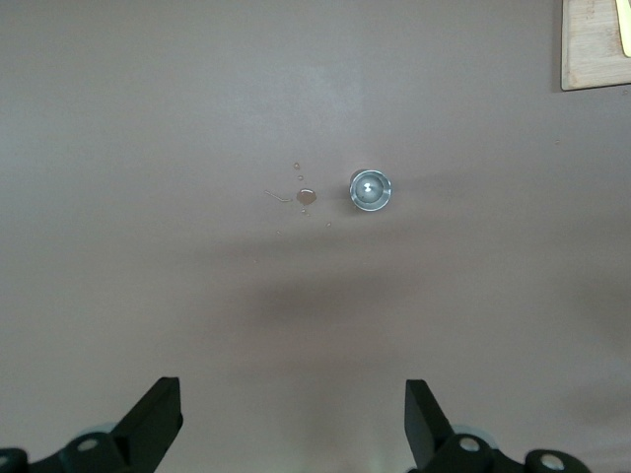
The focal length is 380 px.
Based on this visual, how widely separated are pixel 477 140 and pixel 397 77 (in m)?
0.146

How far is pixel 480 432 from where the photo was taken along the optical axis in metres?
0.658

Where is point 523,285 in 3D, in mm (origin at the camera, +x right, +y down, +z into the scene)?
(322, 71, 598)

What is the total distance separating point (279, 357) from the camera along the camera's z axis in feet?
2.034

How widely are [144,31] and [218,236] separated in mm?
293

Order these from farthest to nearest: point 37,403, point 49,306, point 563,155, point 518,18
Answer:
point 37,403, point 49,306, point 563,155, point 518,18

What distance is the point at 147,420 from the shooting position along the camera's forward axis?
121 mm

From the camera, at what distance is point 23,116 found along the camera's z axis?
1.733 ft

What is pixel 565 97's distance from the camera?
1.748 ft

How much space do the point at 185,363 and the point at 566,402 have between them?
0.646 metres

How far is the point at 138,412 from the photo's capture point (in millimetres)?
118

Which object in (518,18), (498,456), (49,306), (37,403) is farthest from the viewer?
(37,403)

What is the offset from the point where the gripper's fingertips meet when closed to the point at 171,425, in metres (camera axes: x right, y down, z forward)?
(-0.046, 0.009, -0.019)

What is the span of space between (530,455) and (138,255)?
1.901 ft

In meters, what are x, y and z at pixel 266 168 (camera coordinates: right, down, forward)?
(-0.075, -0.103, 0.550)

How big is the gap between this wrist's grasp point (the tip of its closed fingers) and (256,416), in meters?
0.544

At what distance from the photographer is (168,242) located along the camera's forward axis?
574mm

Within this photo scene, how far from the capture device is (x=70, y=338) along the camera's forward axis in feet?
1.993

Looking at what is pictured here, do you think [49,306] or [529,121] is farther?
[49,306]

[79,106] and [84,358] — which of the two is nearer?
[79,106]

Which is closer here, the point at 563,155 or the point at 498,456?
the point at 498,456

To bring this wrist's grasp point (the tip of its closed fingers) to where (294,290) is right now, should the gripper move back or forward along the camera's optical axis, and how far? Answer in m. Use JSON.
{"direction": "forward", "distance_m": 0.429}

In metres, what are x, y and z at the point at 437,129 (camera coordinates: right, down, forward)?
(0.168, -0.158, 0.541)

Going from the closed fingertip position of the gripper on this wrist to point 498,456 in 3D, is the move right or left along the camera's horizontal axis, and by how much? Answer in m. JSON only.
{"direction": "right", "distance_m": 0.059}

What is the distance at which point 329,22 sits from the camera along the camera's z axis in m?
0.506

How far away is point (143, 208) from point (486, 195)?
1.666 ft

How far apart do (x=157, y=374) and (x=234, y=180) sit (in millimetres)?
347
